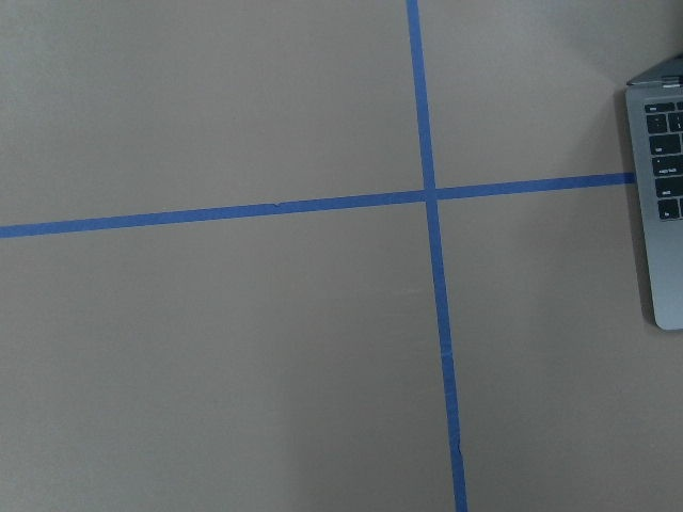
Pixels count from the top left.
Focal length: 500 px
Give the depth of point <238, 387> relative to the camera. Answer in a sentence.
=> Seen from the camera, point <238, 387> lies at a depth of 16.6 inches.
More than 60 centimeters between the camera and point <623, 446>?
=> No.
